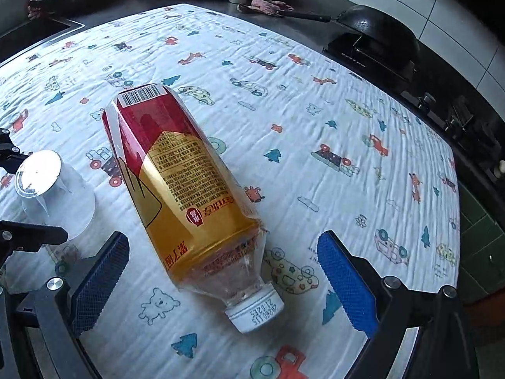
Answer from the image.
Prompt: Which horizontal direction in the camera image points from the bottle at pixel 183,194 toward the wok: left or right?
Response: Right

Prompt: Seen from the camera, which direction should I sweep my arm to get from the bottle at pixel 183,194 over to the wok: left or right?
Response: Right

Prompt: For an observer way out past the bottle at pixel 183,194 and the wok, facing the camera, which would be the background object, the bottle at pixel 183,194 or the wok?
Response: The bottle

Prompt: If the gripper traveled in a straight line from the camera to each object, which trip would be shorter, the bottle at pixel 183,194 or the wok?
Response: The bottle

